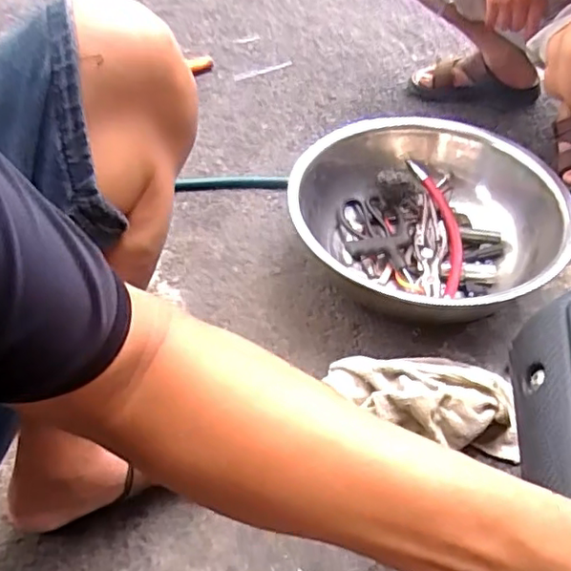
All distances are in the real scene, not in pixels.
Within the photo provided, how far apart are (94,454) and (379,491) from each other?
0.373 metres

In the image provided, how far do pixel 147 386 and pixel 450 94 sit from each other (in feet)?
3.474

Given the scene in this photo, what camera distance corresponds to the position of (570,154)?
98.9cm

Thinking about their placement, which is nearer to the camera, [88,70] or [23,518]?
[88,70]

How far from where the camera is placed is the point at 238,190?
101.2cm

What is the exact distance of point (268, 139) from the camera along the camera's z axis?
1078mm

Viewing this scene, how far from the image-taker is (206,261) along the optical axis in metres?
0.923

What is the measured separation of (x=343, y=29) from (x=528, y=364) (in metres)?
1.128

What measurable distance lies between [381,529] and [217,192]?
0.798m

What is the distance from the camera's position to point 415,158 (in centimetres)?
97.4

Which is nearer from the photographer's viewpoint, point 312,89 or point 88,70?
point 88,70

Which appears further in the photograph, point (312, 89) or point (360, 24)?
point (360, 24)

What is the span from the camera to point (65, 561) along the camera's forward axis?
62.7cm

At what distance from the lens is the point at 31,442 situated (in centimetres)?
55.0

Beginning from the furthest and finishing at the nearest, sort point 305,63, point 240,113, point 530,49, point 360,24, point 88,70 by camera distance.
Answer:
point 360,24 > point 305,63 > point 240,113 > point 530,49 > point 88,70

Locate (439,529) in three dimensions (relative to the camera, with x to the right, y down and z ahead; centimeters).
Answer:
(6.5, 10.3, 25.5)

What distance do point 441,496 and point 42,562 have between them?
520 millimetres

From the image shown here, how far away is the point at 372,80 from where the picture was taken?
49.40 inches

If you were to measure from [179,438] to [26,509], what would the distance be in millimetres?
384

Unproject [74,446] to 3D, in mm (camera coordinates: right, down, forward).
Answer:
(-187, 144, 556)

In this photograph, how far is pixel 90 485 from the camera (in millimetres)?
575

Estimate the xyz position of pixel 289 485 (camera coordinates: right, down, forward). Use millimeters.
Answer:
(2, 92, 281)

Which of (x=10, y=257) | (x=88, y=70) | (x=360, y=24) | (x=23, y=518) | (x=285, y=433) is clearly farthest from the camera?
(x=360, y=24)
